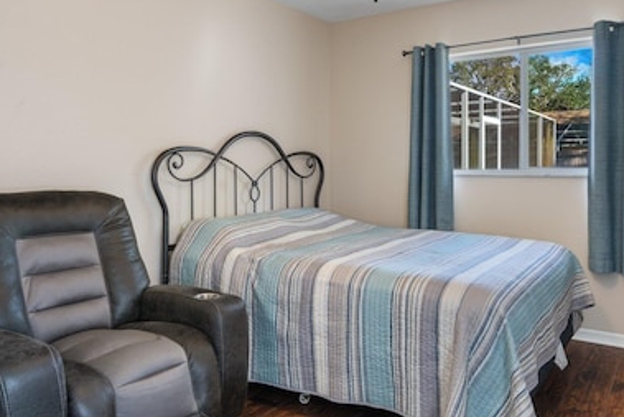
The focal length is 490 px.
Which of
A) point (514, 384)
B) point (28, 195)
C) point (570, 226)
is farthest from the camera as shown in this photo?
point (570, 226)

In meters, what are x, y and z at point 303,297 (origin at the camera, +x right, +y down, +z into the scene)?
(-0.03, 0.44, 2.48)

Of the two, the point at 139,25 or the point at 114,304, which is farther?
the point at 139,25

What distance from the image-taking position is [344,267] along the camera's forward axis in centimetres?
243

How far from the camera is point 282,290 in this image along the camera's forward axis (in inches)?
101

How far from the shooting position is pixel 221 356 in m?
2.18

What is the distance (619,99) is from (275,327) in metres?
2.63

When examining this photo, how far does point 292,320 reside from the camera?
252cm

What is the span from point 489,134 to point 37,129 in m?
3.08

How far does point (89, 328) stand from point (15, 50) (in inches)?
55.0

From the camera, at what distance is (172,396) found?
6.44 feet

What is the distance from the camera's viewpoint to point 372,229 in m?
3.59

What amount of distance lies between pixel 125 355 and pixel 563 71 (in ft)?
10.9

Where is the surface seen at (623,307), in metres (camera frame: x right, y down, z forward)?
(2.12, 0.67, 3.20)

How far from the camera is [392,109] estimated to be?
4.16 metres

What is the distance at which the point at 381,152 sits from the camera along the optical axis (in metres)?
4.27

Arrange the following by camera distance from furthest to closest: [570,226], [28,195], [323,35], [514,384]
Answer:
1. [323,35]
2. [570,226]
3. [28,195]
4. [514,384]

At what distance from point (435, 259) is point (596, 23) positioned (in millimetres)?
2014

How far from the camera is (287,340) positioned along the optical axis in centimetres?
255

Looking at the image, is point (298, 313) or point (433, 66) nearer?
point (298, 313)

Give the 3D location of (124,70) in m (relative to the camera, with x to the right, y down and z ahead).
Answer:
(-1.09, -0.82, 2.93)

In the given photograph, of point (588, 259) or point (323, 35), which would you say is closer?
point (588, 259)

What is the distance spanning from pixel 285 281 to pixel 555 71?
8.34ft
